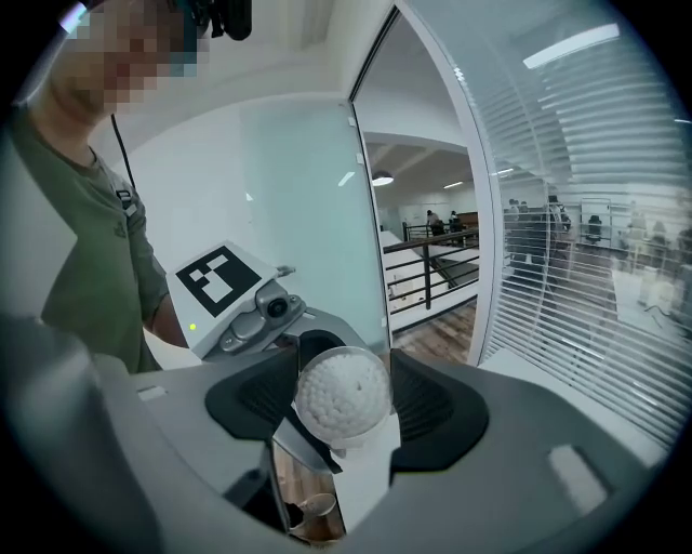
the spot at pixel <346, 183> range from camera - 114.8 cm
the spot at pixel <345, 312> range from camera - 133.3 cm
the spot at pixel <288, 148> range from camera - 98.9 cm
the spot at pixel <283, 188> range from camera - 104.4 cm
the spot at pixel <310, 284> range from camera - 121.6 cm
